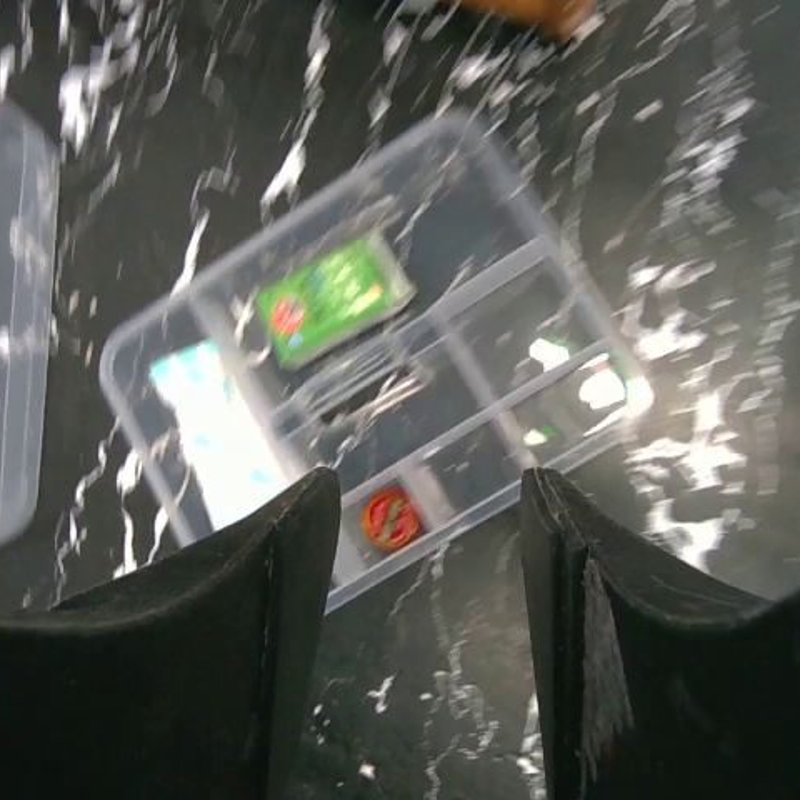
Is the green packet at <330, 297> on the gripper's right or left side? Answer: Left.
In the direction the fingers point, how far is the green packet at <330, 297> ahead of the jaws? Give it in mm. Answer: 133 millimeters.
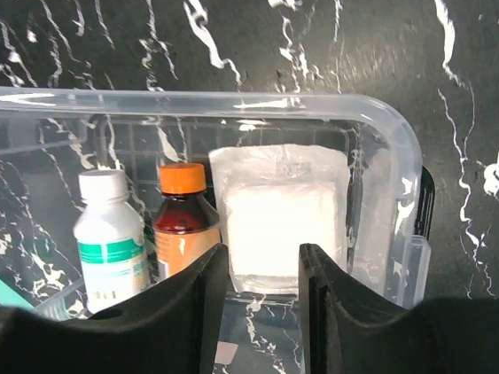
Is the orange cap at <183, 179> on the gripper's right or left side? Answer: Left.
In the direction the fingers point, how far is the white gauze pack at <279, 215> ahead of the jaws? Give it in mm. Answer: 56 millimeters.
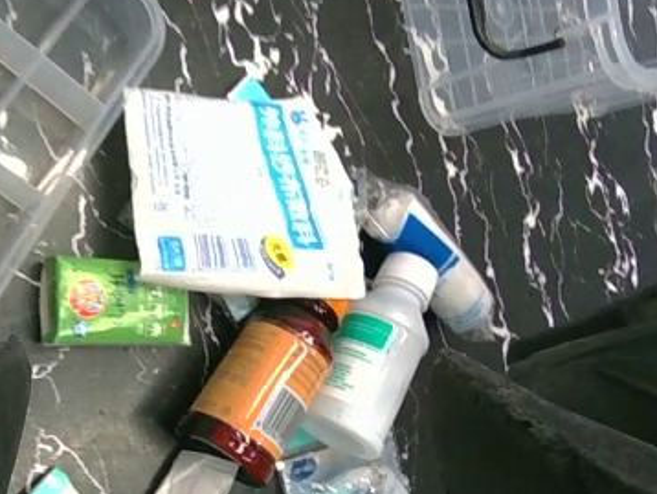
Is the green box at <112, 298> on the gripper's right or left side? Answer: Left.
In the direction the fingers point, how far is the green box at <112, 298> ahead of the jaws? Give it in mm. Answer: 94 millimeters.
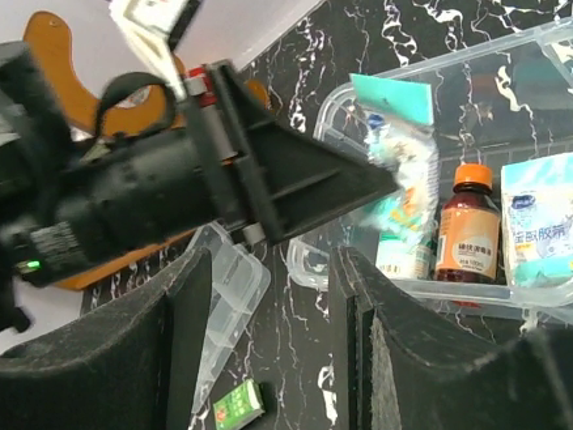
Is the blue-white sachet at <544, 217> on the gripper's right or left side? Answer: Right.
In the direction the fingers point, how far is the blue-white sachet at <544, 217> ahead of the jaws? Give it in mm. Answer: 128 millimeters.
